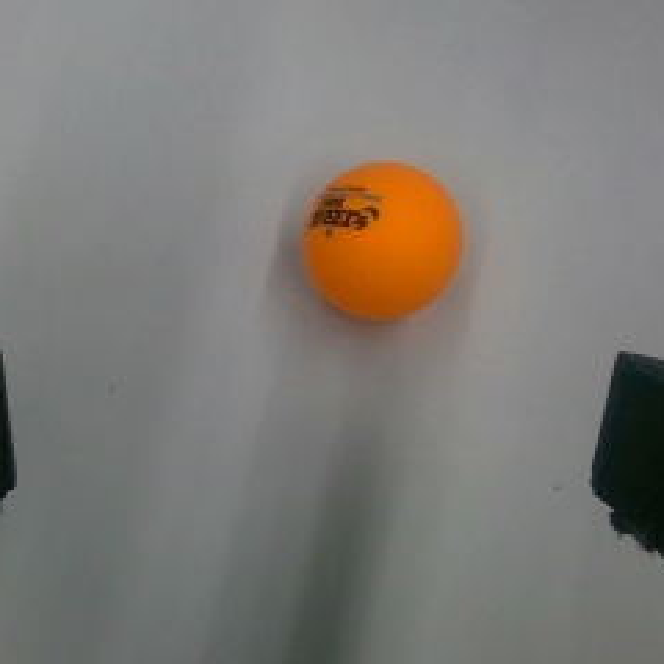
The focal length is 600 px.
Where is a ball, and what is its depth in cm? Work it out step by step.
Position in the image: (383, 242)
Endpoints: (302, 240), (463, 240)
Apparent size = 463 − 302 = 161 px
Actual size ≈ 3.9 cm
Depth = focal length × actual size ÷ apparent size = 600 × 3.9 ÷ 161 = 14.5 cm
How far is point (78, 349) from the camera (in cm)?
18.6
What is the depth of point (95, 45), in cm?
20.4
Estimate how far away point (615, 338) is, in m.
0.17
